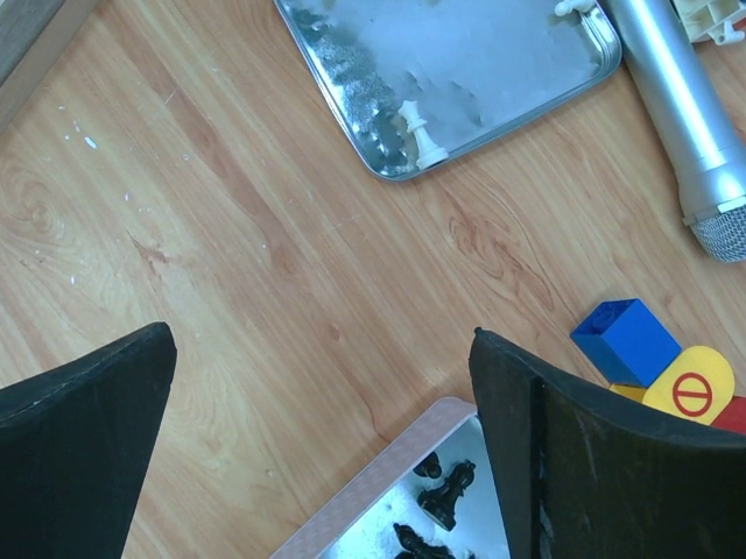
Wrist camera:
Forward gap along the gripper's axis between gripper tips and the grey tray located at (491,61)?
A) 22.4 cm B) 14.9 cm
A
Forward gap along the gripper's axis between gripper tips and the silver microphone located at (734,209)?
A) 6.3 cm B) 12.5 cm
B
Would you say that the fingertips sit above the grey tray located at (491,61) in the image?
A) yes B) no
B
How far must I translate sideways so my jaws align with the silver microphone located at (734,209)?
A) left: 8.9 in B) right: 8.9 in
B
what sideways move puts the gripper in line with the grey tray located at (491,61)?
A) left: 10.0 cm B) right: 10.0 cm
B
